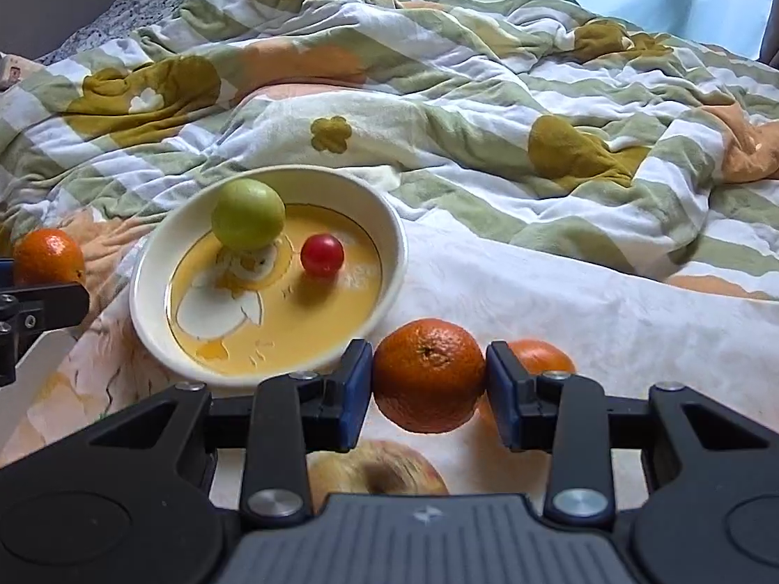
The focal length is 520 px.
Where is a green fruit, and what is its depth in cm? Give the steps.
Pixel: (250, 214)
Edges: (248, 179), (248, 250)
Span in pixels = 250 − 179 = 71 px
True span ≈ 5.1 cm
Distance = focal length × true span ÷ span in pixels = 520 × 5.1 ÷ 71 = 37.4 cm
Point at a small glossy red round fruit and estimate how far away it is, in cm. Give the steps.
Pixel: (323, 255)
Edges: (322, 233), (322, 278)
Span in pixels = 278 − 233 = 45 px
True span ≈ 3.0 cm
Distance = focal length × true span ÷ span in pixels = 520 × 3.0 ÷ 45 = 34.7 cm
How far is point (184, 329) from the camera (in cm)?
32.3
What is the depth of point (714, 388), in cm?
28.3
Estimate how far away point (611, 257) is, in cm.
54.2
